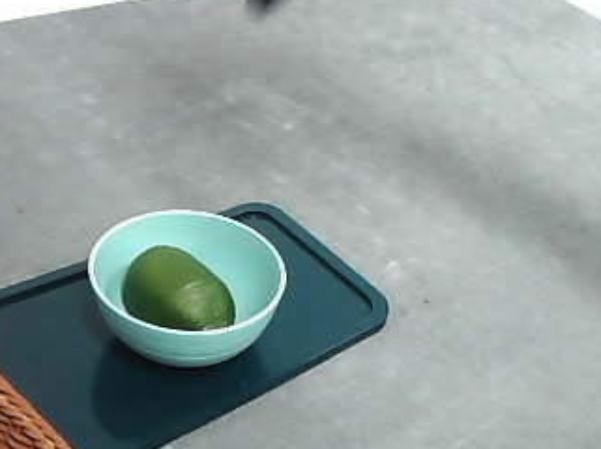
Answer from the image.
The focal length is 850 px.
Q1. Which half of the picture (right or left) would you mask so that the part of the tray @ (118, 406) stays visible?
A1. right

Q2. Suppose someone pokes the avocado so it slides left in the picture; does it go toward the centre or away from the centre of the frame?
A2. away from the centre

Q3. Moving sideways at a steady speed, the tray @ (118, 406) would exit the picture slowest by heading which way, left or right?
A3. right

